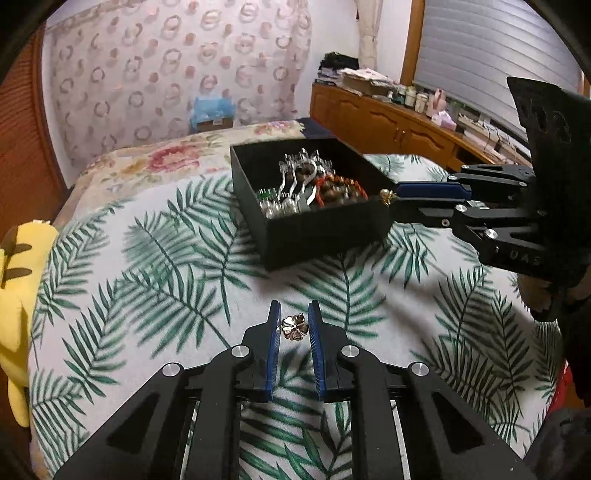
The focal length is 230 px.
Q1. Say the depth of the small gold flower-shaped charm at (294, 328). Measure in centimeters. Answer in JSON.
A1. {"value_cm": 12.3}

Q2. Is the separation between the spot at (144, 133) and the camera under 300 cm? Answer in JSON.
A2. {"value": true}

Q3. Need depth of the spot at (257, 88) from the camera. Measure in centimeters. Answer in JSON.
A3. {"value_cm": 160.5}

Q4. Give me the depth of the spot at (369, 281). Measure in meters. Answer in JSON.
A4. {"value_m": 0.181}

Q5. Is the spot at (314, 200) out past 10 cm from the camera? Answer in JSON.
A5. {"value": true}

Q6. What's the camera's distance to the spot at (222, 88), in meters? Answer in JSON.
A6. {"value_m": 1.493}

